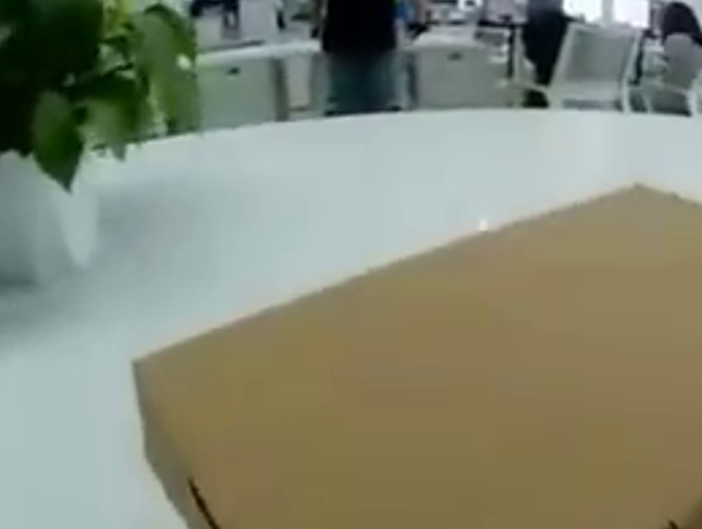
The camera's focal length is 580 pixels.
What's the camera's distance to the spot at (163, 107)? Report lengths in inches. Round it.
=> That's 21 in.
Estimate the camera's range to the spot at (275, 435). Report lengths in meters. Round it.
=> About 0.14 m.
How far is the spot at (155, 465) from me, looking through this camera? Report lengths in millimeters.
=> Close to 183 mm.
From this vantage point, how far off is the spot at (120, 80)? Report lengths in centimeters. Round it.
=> 47 cm, roughly.
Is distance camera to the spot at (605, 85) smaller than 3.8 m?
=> Yes
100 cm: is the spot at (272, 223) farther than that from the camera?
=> No
